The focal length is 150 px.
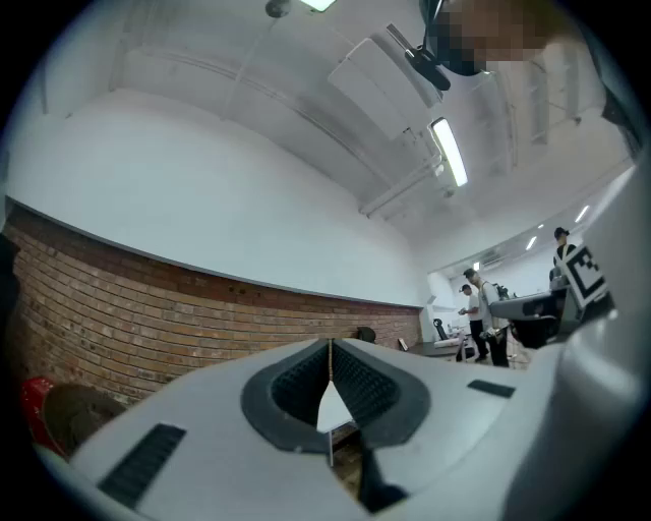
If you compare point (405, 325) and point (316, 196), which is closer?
point (316, 196)

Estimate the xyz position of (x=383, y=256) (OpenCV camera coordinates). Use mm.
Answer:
(836, -53, 2203)

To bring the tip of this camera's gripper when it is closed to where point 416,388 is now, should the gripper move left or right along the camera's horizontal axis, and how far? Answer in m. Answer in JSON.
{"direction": "right", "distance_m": 0.027}

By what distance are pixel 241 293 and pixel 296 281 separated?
392mm

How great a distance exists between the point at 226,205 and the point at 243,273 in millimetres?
519

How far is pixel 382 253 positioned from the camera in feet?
7.266

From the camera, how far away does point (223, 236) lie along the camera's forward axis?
85.6cm

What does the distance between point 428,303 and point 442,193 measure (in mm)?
2064

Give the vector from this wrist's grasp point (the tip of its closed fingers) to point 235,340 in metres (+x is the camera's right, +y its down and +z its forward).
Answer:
(-0.577, 0.440, 0.687)

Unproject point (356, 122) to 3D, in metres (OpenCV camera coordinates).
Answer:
(0.356, -1.717, 1.505)

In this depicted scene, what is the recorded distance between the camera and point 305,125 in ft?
4.627

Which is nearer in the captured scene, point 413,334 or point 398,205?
point 413,334

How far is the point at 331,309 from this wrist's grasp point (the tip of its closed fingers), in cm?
132.9

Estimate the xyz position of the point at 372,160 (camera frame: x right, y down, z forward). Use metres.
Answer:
(0.656, -1.468, 1.957)

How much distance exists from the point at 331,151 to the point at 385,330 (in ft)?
7.838

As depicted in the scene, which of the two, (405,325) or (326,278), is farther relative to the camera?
(405,325)

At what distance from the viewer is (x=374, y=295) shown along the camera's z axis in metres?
1.676

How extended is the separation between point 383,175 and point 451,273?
4.745m

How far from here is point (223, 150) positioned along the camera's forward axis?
1.046m

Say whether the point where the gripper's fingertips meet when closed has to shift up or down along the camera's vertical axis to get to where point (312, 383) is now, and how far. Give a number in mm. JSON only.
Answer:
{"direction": "down", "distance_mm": 24}

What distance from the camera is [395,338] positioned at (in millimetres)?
1861

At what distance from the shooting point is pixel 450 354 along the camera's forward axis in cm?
111.8

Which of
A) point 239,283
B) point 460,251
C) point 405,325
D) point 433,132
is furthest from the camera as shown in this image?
point 460,251

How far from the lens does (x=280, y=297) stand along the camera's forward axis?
3.641ft

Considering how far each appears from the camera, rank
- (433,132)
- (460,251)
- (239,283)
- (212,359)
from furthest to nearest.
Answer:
(460,251) → (433,132) → (239,283) → (212,359)

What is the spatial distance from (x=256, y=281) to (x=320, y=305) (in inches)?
24.51

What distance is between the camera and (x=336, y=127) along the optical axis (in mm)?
1563
